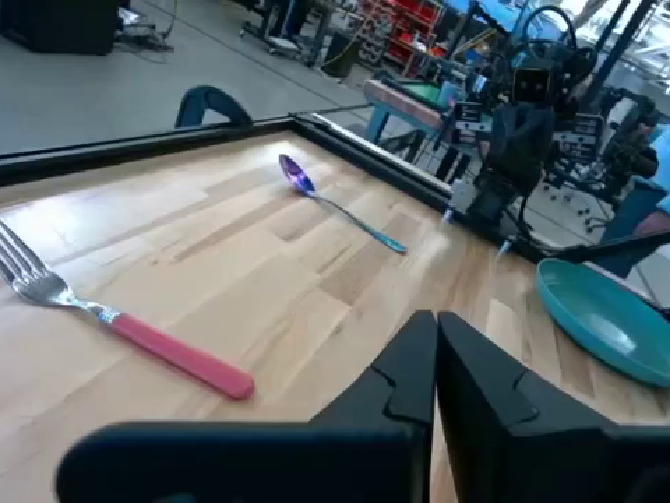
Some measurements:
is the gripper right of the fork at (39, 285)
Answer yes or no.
Yes

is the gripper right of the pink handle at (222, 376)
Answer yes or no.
Yes

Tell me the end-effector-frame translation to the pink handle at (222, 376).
12.3 cm to the left / 11.4 cm down / 14.5 cm forward

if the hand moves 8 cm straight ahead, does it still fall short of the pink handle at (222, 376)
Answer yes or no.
Yes

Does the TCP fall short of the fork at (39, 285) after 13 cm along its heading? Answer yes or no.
Yes

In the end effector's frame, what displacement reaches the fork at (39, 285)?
24.0 cm to the left / 5.9 cm down / 16.3 cm forward

